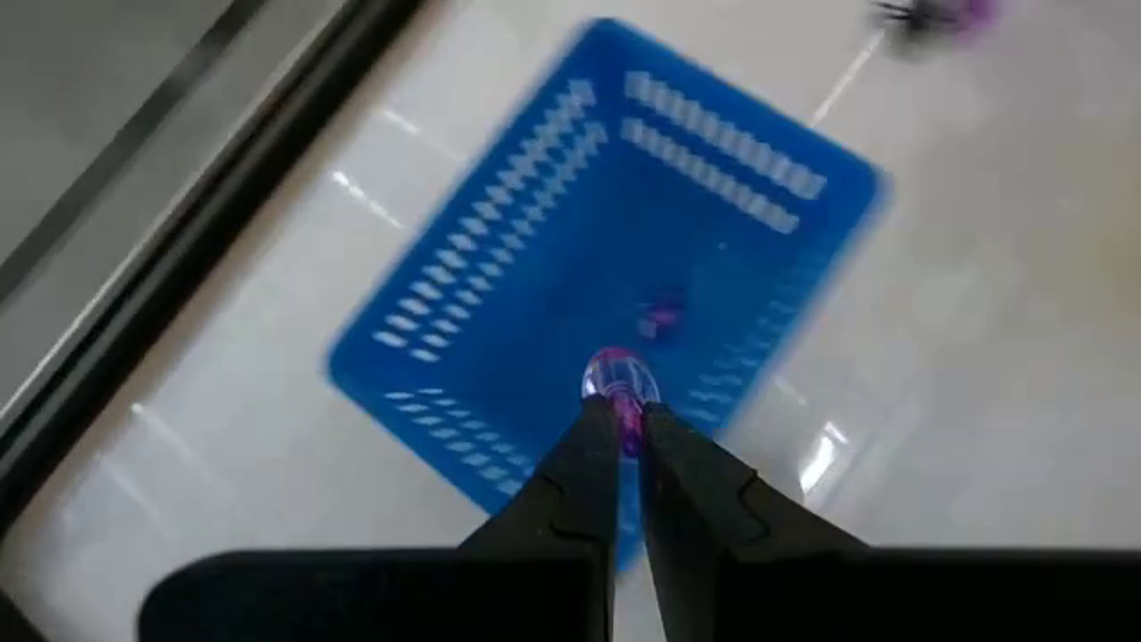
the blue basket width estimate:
151 millimetres
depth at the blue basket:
236 millimetres
